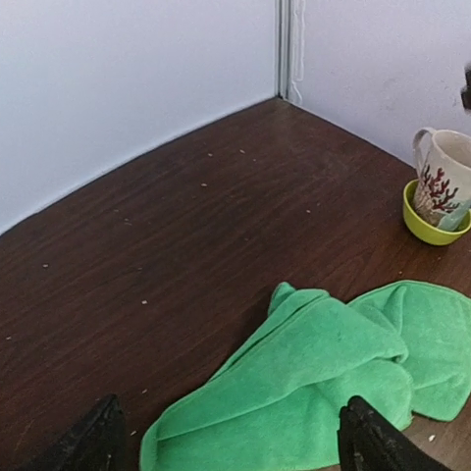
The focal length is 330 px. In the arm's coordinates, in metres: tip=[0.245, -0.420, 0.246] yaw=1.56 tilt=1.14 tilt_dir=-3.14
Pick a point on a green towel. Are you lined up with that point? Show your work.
Green towel: at (395, 347)
Spot straight below the gripper: (236, 462)
Error right in the picture ≈ 0.147 m
Error up in the picture ≈ 0.087 m
Picture right, in the arm's axes = (cos(yaw), sin(yaw)) = (cos(1.56), sin(1.56)) = (0.011, 1.000)
Picture up, in the arm's axes = (-sin(yaw), cos(yaw)) = (-1.000, 0.011)
Move = error right × picture right + error up × picture up = 0.147 × (0.011, 1.000) + 0.087 × (-1.000, 0.011) = (-0.085, 0.148) m
New position = tip + move = (0.245, -0.420) + (-0.085, 0.148) = (0.160, -0.272) m
Length of the move = √((-0.085)² + 0.148²) = 0.171 m
Lined up (within 0.02 m)? 0.171 ≥ 0.02, so no
